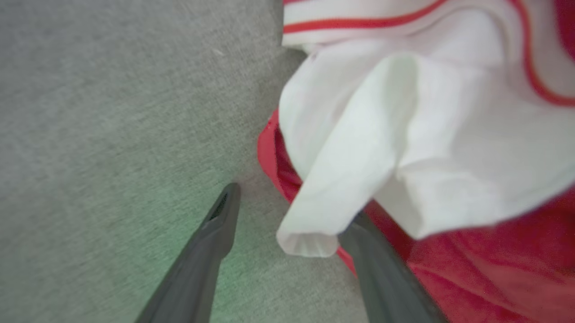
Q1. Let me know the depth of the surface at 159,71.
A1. 9.6 cm

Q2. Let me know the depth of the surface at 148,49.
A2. 9.5 cm

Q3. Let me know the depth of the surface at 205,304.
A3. 6.2 cm

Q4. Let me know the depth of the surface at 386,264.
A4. 6.1 cm

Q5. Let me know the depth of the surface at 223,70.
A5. 9.9 cm

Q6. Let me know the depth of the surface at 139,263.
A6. 9.8 cm

